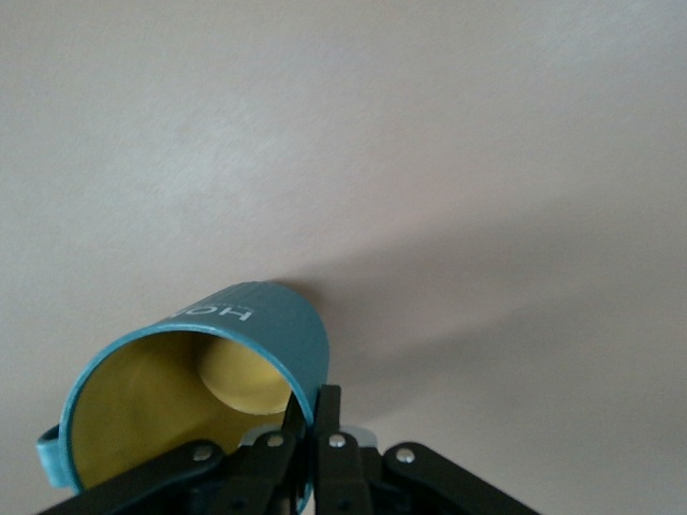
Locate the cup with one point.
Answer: (252, 327)
